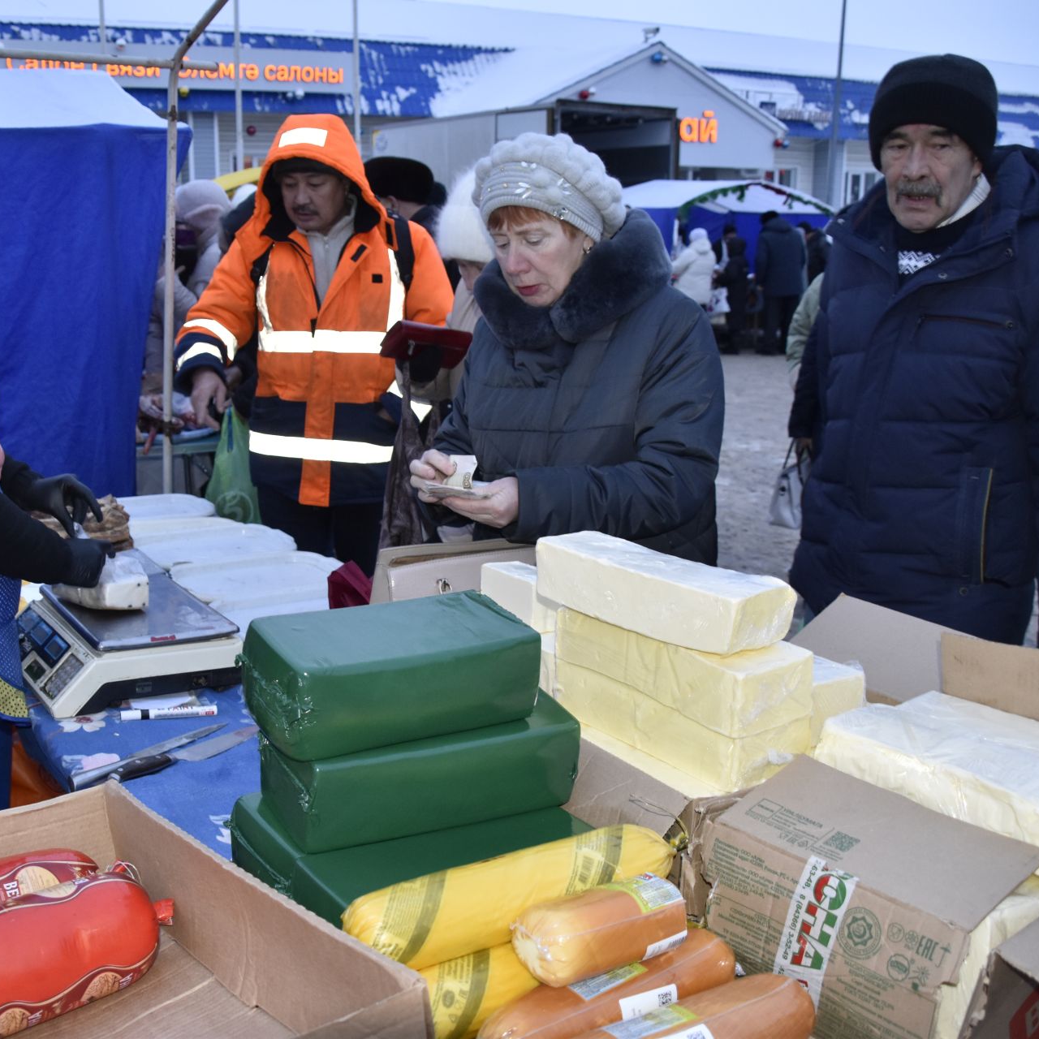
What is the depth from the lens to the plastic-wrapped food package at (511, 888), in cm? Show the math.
Edges: (359, 940), (669, 844)
Physical size across the view ≈ 35.5 cm
Size in pixels = sqrt((669 - 359)^2 + (940 - 844)^2) = 325 px
Focal length ≈ 1060 px
Distance = focal length * physical size / size in pixels = 1060 * 35.5 / 325 = 115.8 cm
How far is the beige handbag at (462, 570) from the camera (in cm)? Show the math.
Edges: (373, 579), (536, 557)
Physical size across the view ≈ 33.0 cm
Size in pixels = sqrt((536 - 373)^2 + (579 - 557)^2) = 164 px
Distance = focal length * physical size / size in pixels = 1060 * 33.0 / 164 = 213.3 cm
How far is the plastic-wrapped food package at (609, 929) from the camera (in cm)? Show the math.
Edges: (518, 957), (685, 902)
Physical size across the view ≈ 18.5 cm
Size in pixels = sqrt((685 - 518)^2 + (957 - 902)^2) = 176 px
Distance = focal length * physical size / size in pixels = 1060 * 18.5 / 176 = 111.4 cm
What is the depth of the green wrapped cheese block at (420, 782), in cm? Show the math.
Edges: (262, 800), (579, 745)
Physical size across the view ≈ 39.4 cm
Size in pixels = sqrt((579 - 262)^2 + (800 - 745)^2) = 322 px
Distance = focal length * physical size / size in pixels = 1060 * 39.4 / 322 = 129.7 cm
